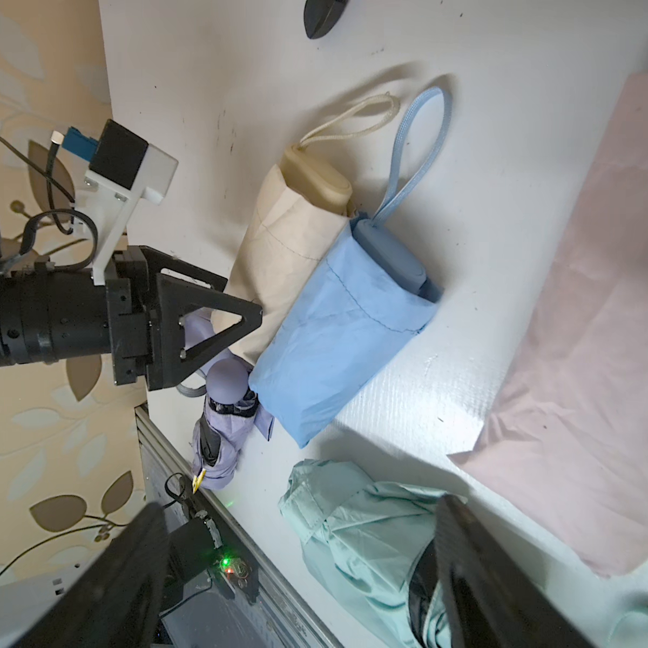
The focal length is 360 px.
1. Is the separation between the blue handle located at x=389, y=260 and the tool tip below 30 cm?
Yes
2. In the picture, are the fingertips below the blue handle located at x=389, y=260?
Yes.
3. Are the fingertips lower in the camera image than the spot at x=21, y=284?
Yes.
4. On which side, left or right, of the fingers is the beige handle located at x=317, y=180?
right
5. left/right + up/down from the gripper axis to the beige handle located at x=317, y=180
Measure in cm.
Go 1.6 cm right and 5.8 cm up.
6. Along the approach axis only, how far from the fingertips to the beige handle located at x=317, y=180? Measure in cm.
Around 17.6 cm forward.
